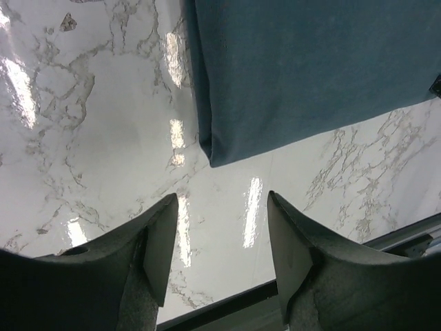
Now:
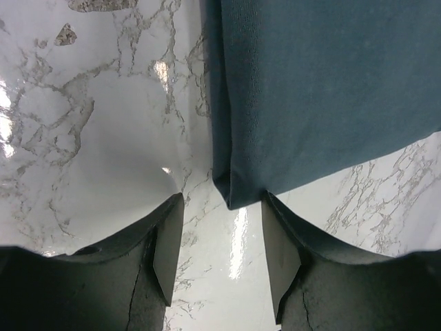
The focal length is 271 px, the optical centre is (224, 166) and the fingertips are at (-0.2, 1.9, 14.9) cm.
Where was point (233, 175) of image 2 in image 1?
[213, 138]
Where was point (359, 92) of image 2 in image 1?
[328, 64]
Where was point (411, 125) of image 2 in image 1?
[385, 94]
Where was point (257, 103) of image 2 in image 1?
[227, 76]
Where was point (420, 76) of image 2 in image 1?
[395, 48]
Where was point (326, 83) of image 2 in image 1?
[294, 56]
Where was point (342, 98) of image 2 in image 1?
[311, 70]
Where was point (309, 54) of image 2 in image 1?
[276, 31]
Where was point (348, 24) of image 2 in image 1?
[312, 2]
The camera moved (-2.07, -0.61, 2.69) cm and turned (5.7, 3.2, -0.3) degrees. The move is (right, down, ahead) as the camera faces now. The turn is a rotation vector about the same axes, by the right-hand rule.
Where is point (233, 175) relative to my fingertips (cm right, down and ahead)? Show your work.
Same point in image 1: (213, 138)
Lens distortion: small
With the camera's turn undone = (213, 138) rotated by (-5.7, -3.2, 0.3) degrees = (198, 165)
Shift in x = 198 - 233 = -35 px
Pixels from centre = 198 - 224 = -26 px
Depth = (focal length × move right - pixels from centre × move ahead) / shift = (271 × (-2.07) - (-26) × 2.69) / (-35) = (-560.97 - (-69.94)) / (-35) = -491.03 / (-35) = 14.0 cm
Right of the camera = (x - centre x) × depth / focal length = (233 - 224) × 14.0 / 271 = 0.5 cm
Down from the camera = (y - centre y) × depth / focal length = (175 - 166) × 14.0 / 271 = 0.5 cm
From the fingertips = (right, down, depth) - fingertips = (0.5, 0.5, 14.0) - (-0.2, 1.9, 14.9) = (0.7, -1.4, -0.9) cm
If I closed now, would that point be between the fingertips? maybe
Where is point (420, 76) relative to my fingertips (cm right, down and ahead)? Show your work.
Same point in image 1: (395, 48)
Lens distortion: small
With the camera's turn undone = (395, 48) rotated by (-5.7, -3.2, 0.3) degrees = (369, 83)
Shift in x = 369 - 420 = -51 px
Pixels from centre = 369 - 224 = 145 px
Depth = (focal length × move right - pixels from centre × move ahead) / shift = (271 × (-2.07) - 145 × 2.69) / (-51) = (-560.97 - 390.05) / (-51) = -951.02 / (-51) = 18.6 cm
Right of the camera ≈ 13.7 cm
Down from the camera ≈ -6.3 cm
From the fingertips = (right, down, depth) - fingertips = (13.7, -6.3, 18.6) - (-0.2, 1.9, 14.9) = (13.9, -8.2, 3.7) cm
If I closed now, would that point be between the fingertips? no
